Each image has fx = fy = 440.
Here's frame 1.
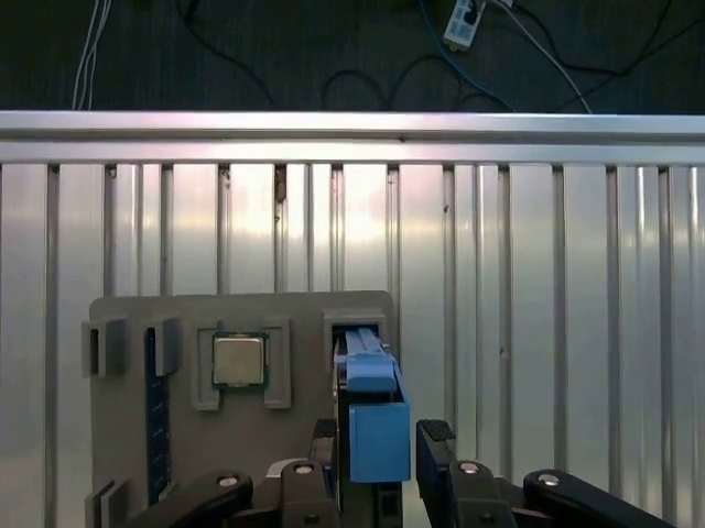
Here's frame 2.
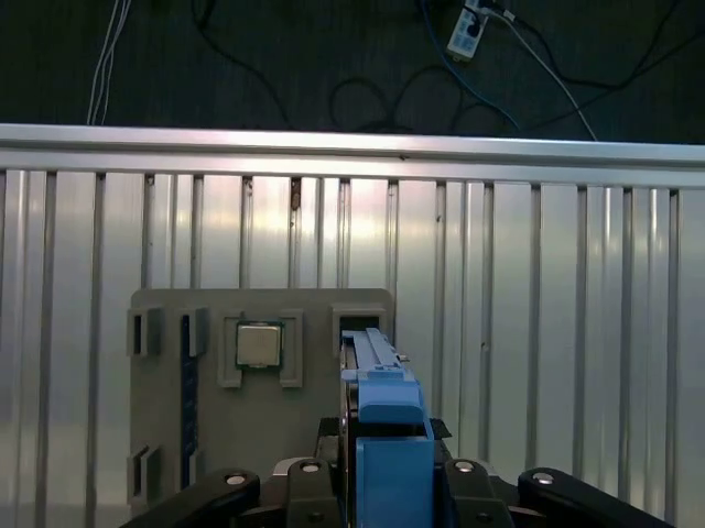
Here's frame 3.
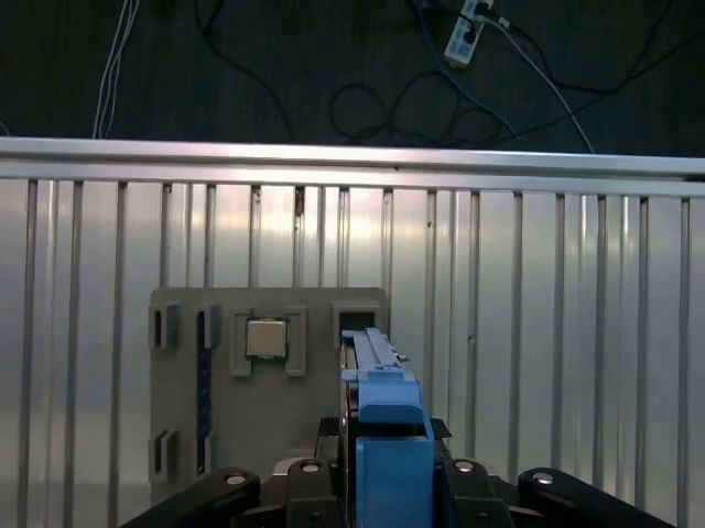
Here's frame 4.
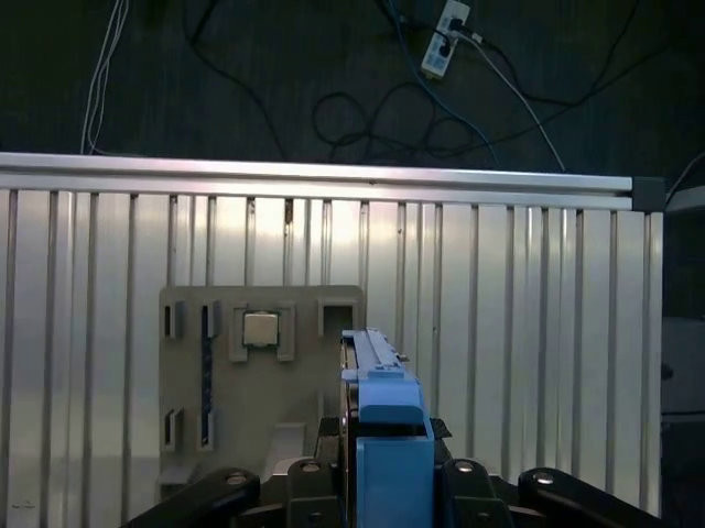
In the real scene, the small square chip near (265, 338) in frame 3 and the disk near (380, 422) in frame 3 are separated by 10 inches, point to point.
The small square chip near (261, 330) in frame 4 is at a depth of 17 inches.
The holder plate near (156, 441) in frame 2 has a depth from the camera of 14 inches.
